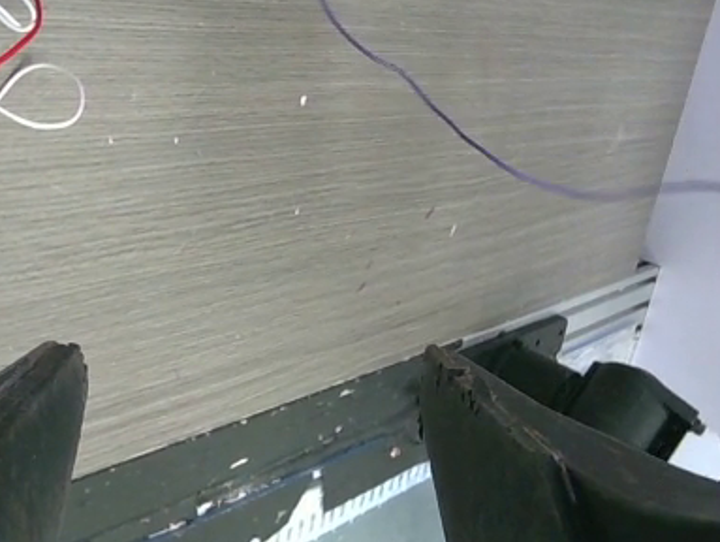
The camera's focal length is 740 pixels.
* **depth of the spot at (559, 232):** 656mm
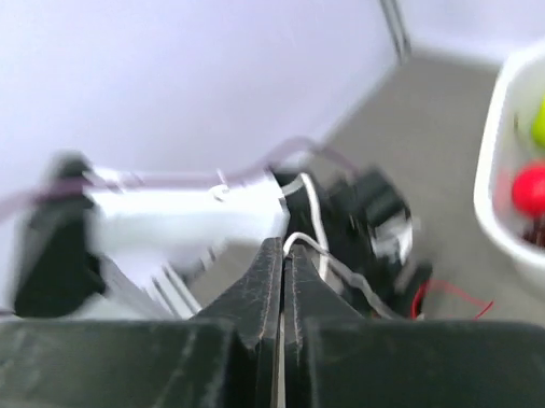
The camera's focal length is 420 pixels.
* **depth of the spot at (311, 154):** 880mm
